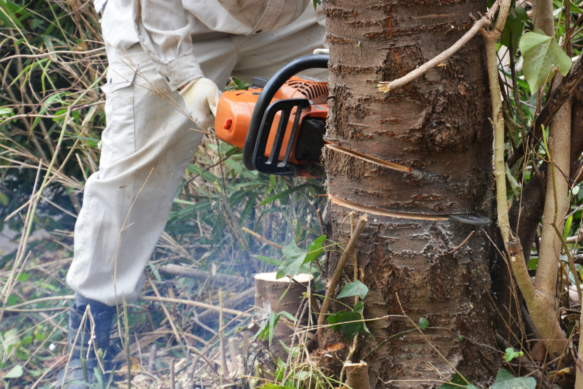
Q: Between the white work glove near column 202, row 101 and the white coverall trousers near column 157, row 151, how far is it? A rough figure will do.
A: 21 cm
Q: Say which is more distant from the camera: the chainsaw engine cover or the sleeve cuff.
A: the sleeve cuff
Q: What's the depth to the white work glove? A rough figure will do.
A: 147 cm
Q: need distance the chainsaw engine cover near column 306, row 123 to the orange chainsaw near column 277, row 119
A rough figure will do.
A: 7 cm
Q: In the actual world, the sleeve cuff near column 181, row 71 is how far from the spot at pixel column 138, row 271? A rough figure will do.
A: 54 cm
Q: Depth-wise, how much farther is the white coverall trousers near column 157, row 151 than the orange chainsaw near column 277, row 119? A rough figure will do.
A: 27 cm
